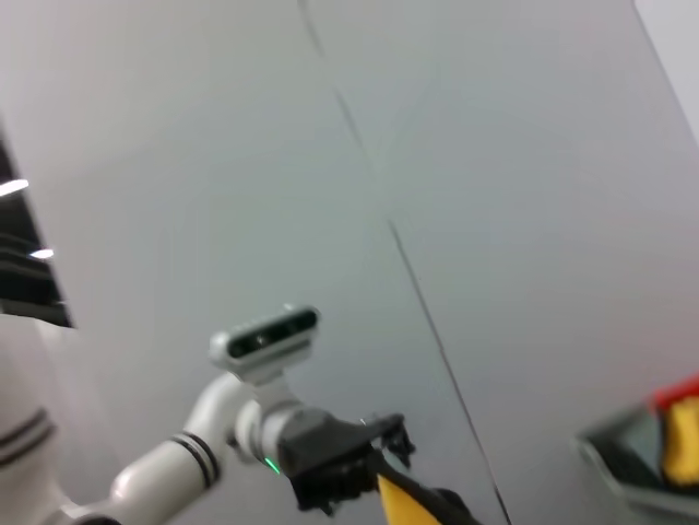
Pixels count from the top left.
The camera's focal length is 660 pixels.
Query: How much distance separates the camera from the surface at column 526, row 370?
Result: 80.8 centimetres
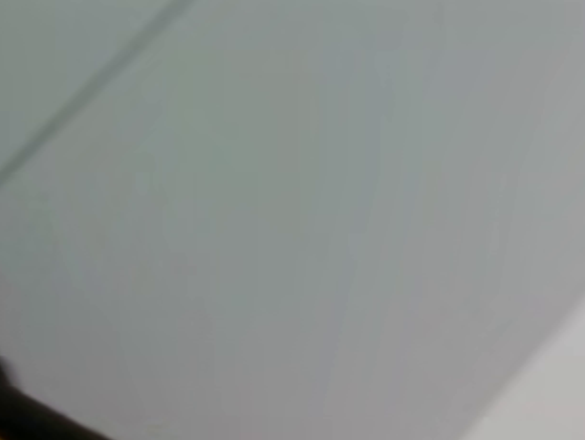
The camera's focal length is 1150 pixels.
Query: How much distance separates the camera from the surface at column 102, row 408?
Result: 72.1 centimetres
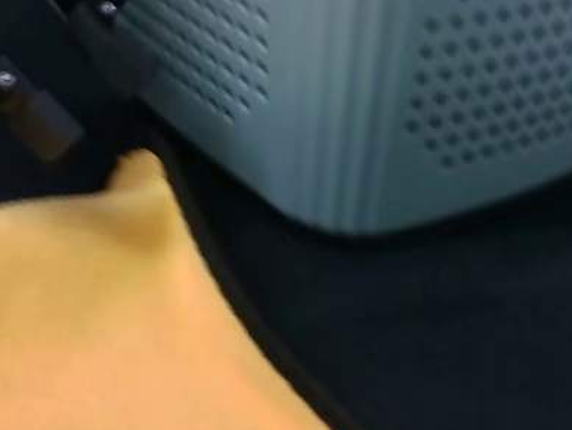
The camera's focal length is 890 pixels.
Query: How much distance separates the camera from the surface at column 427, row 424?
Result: 29.8 centimetres
